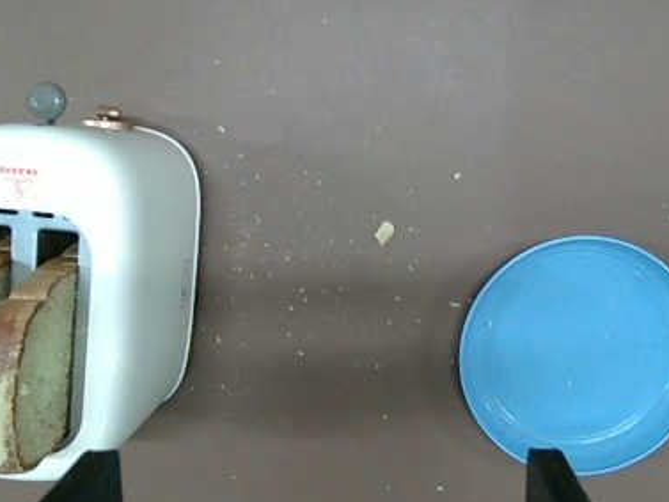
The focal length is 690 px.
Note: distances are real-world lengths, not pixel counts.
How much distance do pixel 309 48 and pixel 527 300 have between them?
27.3 cm

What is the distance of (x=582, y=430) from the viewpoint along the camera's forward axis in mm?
576

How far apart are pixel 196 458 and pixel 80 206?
28.2cm

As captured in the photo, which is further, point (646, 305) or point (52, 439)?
point (646, 305)

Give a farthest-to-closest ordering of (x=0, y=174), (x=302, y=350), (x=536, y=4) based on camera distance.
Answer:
(x=302, y=350), (x=536, y=4), (x=0, y=174)

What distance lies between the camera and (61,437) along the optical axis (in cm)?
43.6

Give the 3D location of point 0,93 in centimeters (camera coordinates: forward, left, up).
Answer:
(57.2, 27.5, 13.1)

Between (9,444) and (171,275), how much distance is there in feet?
0.54

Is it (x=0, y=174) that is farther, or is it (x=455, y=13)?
(x=455, y=13)

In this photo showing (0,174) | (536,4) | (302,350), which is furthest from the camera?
(302,350)

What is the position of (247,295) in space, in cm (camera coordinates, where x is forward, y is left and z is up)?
(58.4, 7.2, -3.6)

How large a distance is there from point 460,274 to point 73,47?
1.210 ft

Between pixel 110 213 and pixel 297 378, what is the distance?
24.0 cm

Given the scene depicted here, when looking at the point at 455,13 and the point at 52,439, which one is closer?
the point at 52,439

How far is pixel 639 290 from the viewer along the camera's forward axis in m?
0.55

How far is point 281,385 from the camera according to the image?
1.949 ft

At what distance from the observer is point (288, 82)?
55.6 cm

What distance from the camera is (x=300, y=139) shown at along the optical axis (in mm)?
562

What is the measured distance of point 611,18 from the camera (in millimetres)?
531

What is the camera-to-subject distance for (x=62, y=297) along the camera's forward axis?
0.41m

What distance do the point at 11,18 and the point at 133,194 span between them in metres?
0.25

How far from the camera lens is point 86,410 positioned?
433 millimetres

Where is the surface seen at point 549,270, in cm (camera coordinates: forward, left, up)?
(55.7, -17.6, -1.6)
